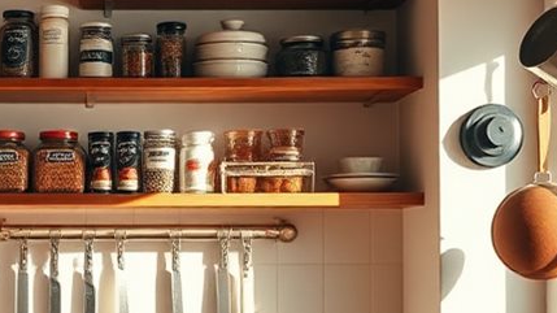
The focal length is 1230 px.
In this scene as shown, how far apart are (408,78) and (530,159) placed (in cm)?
35

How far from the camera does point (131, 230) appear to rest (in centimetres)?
321

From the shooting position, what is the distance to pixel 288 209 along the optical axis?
329cm

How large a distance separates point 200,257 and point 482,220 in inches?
29.7

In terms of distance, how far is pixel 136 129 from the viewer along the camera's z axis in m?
3.26

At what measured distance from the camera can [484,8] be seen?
3.00m

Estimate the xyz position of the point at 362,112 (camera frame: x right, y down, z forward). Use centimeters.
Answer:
(22, -12, 334)

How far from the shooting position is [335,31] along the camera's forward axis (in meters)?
3.32

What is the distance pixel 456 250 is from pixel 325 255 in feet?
1.47

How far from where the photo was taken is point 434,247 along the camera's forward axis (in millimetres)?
3019

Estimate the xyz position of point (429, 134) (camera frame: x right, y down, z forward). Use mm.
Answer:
(364, -52, 3065)

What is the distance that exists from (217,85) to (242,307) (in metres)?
0.61

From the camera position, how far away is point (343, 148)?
332 cm

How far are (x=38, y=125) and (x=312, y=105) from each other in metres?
0.73

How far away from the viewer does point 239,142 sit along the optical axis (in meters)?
3.11

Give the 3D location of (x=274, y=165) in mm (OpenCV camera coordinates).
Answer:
(-10, 23, 3059)

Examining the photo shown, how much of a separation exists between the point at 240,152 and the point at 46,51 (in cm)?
55

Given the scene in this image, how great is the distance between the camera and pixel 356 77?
10.2 feet
